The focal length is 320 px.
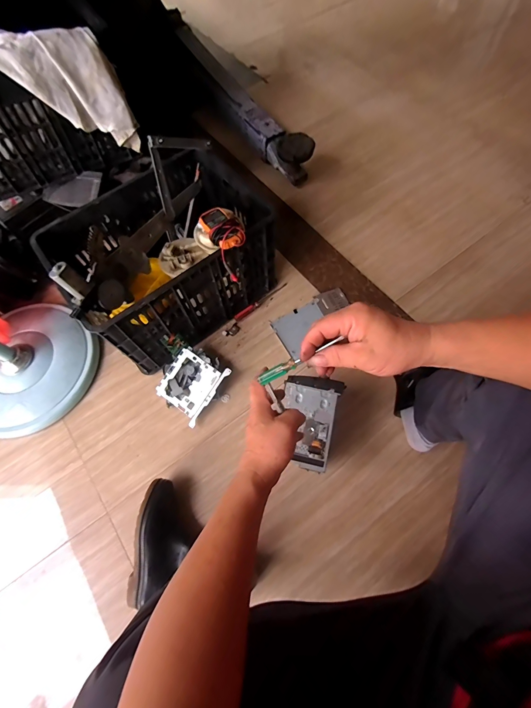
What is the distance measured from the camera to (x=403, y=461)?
76.8 centimetres

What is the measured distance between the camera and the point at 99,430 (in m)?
0.847

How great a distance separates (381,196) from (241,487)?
1104 mm

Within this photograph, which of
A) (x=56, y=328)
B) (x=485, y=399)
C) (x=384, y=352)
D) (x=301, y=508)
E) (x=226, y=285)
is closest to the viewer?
(x=384, y=352)

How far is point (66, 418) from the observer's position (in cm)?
86.1

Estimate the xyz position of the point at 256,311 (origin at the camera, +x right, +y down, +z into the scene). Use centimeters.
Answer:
(-2.6, -12.9, 95.0)

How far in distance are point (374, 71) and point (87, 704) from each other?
1951mm

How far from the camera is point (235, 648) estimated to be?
252 millimetres

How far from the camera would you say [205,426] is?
822mm

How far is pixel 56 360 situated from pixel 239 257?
1.982 ft

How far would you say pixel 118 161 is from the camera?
0.912 m

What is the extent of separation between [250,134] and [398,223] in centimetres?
63.2

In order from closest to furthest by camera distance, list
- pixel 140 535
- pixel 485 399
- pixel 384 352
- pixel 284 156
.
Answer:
pixel 384 352 < pixel 485 399 < pixel 140 535 < pixel 284 156

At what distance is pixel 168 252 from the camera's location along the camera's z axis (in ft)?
2.482

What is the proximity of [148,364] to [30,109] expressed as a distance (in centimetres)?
65.5

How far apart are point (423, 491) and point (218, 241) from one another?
2.438ft

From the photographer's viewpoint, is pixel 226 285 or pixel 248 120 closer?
pixel 226 285

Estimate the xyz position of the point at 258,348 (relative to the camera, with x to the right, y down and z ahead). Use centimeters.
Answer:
(-1.9, -1.6, 90.6)

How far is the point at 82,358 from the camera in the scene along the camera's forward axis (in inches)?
35.73

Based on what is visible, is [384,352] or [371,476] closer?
[384,352]

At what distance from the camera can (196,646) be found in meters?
0.232

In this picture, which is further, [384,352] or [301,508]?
[301,508]

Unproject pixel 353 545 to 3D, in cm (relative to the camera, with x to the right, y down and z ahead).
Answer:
(19.7, 42.7, 70.3)
